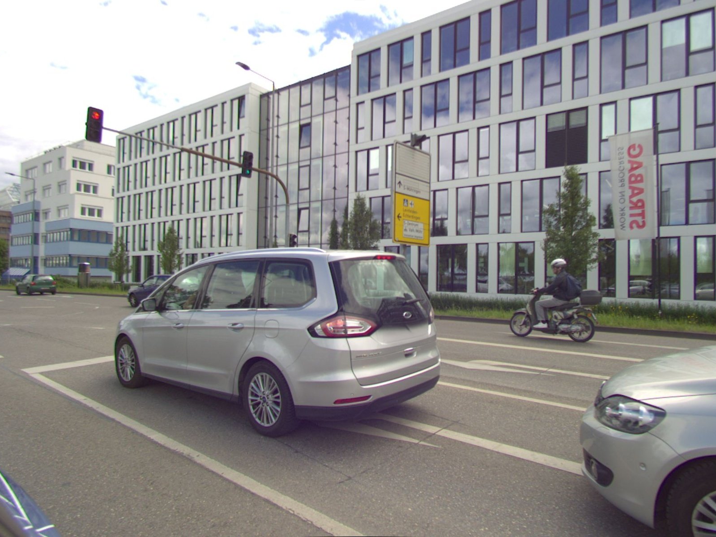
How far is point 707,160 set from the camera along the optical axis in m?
20.8

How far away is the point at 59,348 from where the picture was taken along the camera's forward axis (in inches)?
354

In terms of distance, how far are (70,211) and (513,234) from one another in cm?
6522

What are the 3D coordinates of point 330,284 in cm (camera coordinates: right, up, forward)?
(-23, -13, 378)

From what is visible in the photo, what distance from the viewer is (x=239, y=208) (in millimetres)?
40789

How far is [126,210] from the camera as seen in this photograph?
174ft

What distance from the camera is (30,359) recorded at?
7859 millimetres

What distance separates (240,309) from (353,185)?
96.9 ft

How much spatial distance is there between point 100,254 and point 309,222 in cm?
4558

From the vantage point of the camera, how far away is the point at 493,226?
87.4ft

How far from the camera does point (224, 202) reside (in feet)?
138

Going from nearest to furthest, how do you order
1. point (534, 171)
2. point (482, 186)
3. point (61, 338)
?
point (61, 338) → point (534, 171) → point (482, 186)

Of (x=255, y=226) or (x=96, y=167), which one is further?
(x=96, y=167)

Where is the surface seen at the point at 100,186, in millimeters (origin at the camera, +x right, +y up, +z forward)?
(-39852, 12388, 69684)

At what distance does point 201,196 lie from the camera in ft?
145

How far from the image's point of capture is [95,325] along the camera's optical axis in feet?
42.6

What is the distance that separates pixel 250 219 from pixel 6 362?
33.7 meters

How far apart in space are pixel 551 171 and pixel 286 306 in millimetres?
24349

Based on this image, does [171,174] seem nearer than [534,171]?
No

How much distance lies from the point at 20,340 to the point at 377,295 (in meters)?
10.1

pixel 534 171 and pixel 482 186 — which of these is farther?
pixel 482 186

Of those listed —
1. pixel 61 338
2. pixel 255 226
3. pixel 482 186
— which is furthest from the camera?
pixel 255 226

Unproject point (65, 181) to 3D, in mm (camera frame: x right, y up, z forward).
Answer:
(-43865, 12710, 67417)
